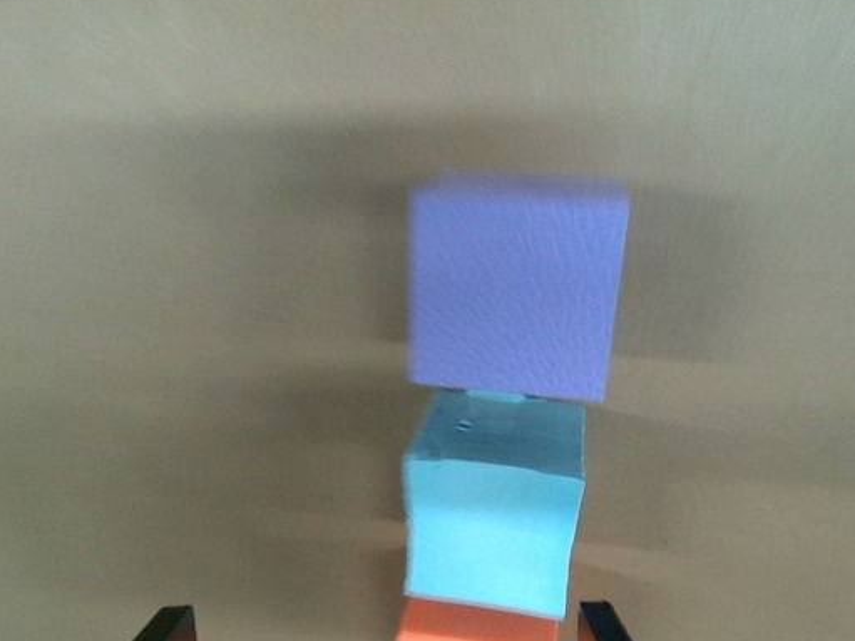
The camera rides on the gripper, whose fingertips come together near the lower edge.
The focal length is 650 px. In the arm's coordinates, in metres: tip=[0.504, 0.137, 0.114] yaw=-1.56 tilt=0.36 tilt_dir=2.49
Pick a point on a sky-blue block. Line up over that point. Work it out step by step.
Sky-blue block: pixel (496, 459)
Spot straight below the gripper: (434, 495)
Offset right in the image ≈ 0.020 m
Offset up in the image ≈ 0.015 m
Image right, in the arm's axes = (cos(yaw), sin(yaw)) = (cos(-1.56), sin(-1.56)) = (0.011, -1.000)
Image up, in the arm's axes = (-sin(yaw), cos(yaw)) = (1.000, 0.011)
Move = offset right × image right + offset up × image up = 0.020 × (0.011, -1.000) + 0.015 × (1.000, 0.011) = (0.015, -0.020) m
Goal = tip + move = (0.504, 0.137) + (0.015, -0.020) = (0.519, 0.117) m
Length of the move = √(0.015² + (-0.020)²) = 0.025 m
Lined up before the move (within 0.02 m)? 0.025 ≥ 0.02, so no
